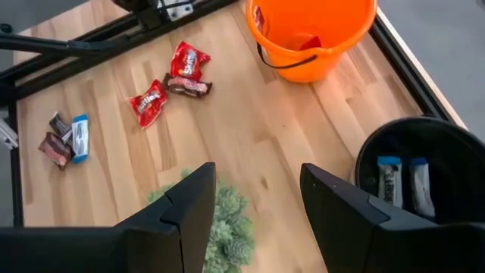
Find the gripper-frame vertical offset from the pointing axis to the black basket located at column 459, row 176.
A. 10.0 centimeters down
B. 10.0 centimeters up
A
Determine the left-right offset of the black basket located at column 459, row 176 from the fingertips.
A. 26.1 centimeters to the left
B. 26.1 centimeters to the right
B
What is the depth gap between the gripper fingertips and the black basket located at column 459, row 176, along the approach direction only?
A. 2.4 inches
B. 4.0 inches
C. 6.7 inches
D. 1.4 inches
C
